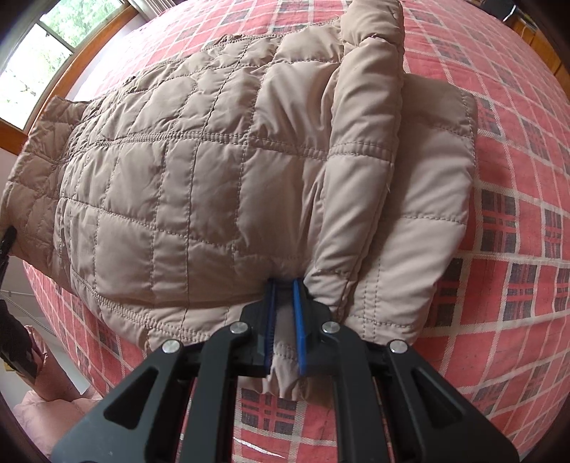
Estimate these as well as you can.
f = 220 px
Question: Measure how far the spot at pixel (439, 204) and the folded sleeve at pixel (360, 171) are from each other.
Answer: Straight line: 4.3 centimetres.

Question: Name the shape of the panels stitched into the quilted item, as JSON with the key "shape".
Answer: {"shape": "rectangular"}

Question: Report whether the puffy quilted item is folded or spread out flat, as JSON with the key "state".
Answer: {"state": "folded"}

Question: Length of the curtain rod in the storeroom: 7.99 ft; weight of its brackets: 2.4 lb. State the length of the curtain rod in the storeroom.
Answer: 7.99 ft

Question: Need depth of the folded sleeve at pixel (360, 171) from the camera.
Answer: Roughly 8.9 centimetres.

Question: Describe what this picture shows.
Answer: A black gripper reaches over a shiny taupe quilted garment lying partly folded on a red plaid cloth.

Question: Based on this photo, what's the distance between the jacket at pixel (185, 178) and the spot at pixel (375, 107)?
Answer: About 10.4 centimetres apart.

Question: Find the depth of the jacket at pixel (185, 178).
Answer: The depth is 10.8 centimetres.

